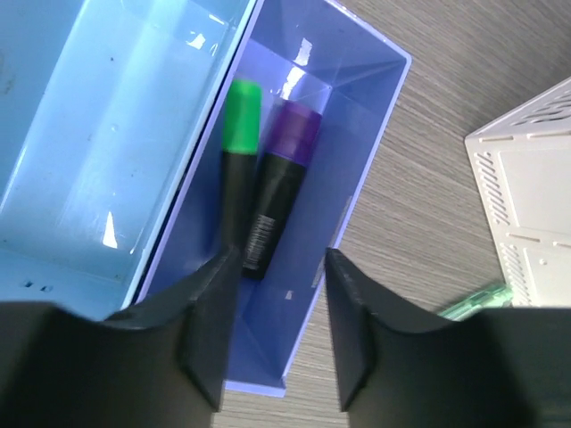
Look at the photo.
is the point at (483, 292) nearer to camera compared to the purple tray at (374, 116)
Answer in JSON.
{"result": false}

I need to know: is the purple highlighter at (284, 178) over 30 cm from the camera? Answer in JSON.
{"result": false}

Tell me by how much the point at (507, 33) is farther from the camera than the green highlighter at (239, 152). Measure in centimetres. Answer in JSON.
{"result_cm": 8.1}

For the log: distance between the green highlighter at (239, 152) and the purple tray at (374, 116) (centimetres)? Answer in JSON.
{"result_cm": 7.1}

